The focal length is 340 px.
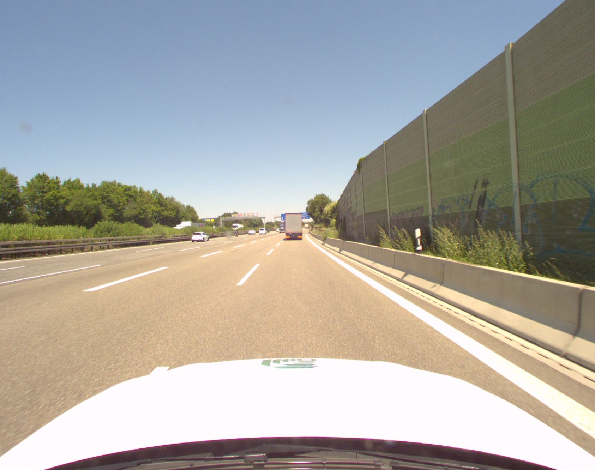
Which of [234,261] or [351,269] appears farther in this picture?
[234,261]

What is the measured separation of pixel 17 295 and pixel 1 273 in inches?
280

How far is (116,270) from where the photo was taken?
14.3 m

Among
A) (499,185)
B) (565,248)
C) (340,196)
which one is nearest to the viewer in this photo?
(565,248)

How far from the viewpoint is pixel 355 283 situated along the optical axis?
971 cm

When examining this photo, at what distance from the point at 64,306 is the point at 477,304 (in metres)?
8.30

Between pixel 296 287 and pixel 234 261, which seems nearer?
pixel 296 287

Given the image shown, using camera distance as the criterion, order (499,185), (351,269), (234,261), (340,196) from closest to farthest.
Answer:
(499,185)
(351,269)
(234,261)
(340,196)

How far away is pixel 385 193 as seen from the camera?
15783 mm

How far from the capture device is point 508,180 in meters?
7.98

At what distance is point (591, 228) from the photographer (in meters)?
5.97

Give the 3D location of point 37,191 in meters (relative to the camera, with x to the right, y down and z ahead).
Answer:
(-43.23, -7.22, 55.10)

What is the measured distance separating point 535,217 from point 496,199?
131cm

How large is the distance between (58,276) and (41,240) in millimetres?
14658

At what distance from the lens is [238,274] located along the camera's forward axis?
12021mm

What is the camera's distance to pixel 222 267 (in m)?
14.7

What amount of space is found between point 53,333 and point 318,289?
5548 millimetres

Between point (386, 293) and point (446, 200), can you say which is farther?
point (446, 200)

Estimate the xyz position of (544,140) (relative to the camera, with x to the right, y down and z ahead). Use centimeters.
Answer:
(483, -184, 688)

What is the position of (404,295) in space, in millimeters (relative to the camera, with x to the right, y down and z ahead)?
(2430, 1350, 7921)

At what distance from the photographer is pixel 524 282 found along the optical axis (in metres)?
5.06

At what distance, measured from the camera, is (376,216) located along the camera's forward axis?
17.4m

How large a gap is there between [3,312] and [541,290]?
9.60 m
